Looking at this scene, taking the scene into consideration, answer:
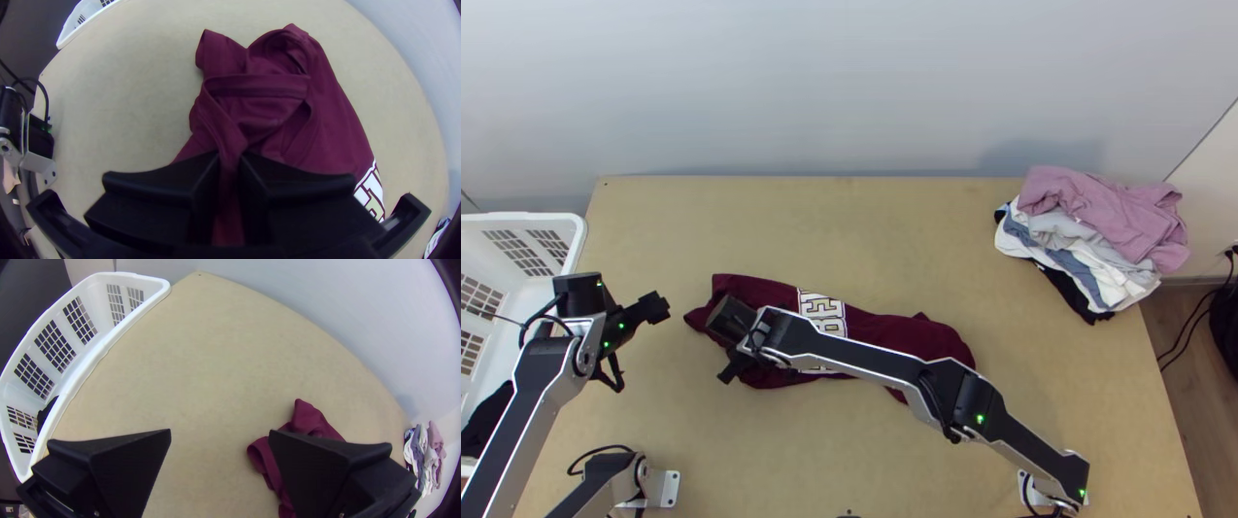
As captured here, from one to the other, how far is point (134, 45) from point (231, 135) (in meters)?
0.20

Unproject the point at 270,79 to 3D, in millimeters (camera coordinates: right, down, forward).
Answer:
(30, -37, 117)

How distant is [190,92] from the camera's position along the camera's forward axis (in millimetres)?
160

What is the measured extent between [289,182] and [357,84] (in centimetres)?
20.2

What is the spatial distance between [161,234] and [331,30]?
11.93 inches

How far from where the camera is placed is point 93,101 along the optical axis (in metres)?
0.16

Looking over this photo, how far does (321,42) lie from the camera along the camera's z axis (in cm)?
18.3

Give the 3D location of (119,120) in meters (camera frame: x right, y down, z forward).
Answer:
(-0.121, -0.006, 0.151)

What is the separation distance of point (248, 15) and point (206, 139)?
0.19m

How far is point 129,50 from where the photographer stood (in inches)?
7.07

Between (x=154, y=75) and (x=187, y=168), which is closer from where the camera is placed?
(x=187, y=168)

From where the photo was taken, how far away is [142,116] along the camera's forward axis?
0.500ft

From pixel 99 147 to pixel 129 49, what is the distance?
5.52 inches

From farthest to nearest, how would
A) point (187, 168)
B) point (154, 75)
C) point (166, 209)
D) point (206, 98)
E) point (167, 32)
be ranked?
point (167, 32), point (154, 75), point (206, 98), point (187, 168), point (166, 209)

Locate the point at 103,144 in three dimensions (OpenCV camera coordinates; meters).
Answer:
(-0.140, 0.021, 0.143)

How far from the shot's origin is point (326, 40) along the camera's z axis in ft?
0.61

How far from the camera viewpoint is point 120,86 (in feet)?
0.54

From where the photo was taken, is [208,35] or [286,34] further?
[208,35]

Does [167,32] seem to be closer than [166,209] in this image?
No

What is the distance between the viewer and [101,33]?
0.648ft

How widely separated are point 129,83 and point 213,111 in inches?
4.95

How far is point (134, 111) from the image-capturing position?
154 mm

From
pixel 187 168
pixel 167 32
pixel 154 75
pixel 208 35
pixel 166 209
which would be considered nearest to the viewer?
pixel 166 209
